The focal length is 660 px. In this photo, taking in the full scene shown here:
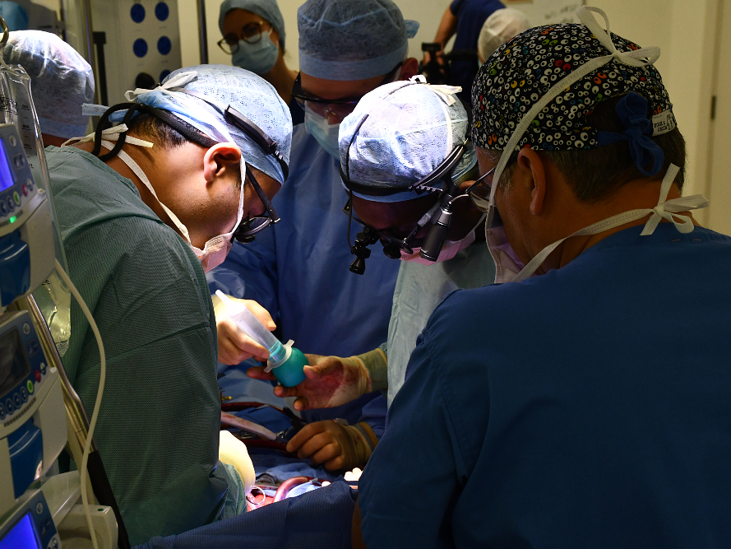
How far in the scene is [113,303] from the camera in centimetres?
117

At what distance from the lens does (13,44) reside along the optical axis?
8.25 feet

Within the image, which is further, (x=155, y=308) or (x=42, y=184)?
(x=155, y=308)

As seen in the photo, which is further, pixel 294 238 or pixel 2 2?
pixel 2 2

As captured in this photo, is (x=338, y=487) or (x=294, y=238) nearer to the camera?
(x=338, y=487)

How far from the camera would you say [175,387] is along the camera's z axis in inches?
47.5

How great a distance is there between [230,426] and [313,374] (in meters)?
0.30

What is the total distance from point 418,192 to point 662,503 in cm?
104

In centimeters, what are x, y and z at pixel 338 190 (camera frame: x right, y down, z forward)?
(-10, -32, 252)

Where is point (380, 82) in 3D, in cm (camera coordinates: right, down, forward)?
(6, -72, 251)

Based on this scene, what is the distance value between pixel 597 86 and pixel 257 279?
1.76 metres

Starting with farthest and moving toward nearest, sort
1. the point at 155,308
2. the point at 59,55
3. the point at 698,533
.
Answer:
1. the point at 59,55
2. the point at 155,308
3. the point at 698,533

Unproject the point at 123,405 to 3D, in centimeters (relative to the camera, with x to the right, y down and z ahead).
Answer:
(-43, 23, 116)

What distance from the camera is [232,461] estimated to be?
164 centimetres

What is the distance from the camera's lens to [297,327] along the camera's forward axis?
258 centimetres

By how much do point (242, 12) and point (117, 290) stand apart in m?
2.39

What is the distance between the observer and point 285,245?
8.54 ft

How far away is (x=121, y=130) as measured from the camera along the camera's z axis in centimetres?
148

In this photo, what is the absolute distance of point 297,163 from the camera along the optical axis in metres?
2.69

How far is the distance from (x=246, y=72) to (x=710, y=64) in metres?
1.89

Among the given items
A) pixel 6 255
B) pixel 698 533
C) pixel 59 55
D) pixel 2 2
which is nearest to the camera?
pixel 6 255

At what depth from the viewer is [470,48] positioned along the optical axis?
2.86 metres

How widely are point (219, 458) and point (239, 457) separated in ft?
0.21
